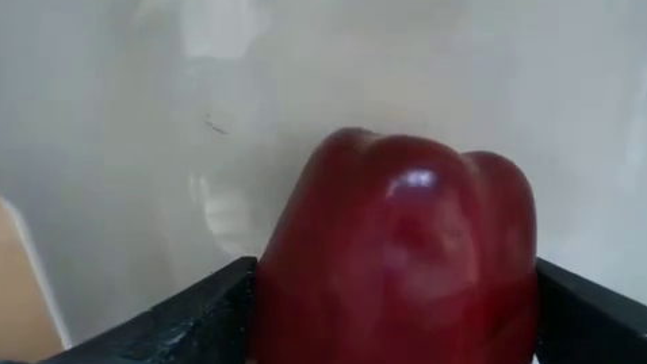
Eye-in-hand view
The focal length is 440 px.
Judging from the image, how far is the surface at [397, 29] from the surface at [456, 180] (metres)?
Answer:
0.052 metres
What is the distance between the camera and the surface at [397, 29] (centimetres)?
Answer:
11.1 centimetres
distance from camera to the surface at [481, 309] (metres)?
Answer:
0.077 metres
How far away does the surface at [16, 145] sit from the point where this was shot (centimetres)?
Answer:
12.1 centimetres
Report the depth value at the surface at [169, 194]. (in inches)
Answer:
5.0 inches
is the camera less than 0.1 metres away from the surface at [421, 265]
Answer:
yes
